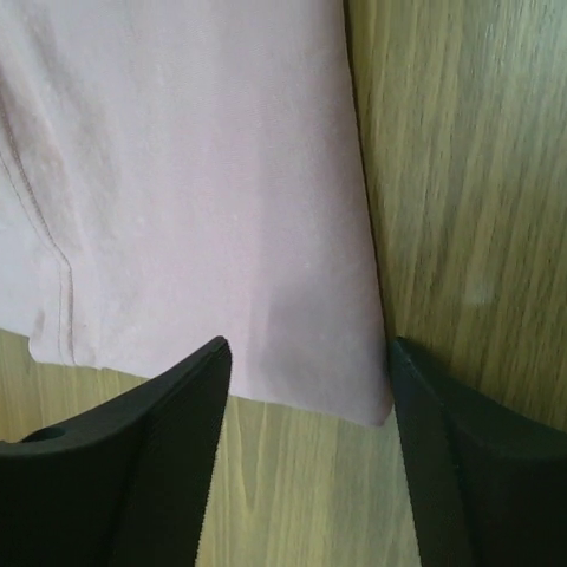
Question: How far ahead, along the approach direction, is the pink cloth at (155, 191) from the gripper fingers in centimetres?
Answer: 7 cm

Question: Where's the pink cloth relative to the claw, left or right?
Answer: left

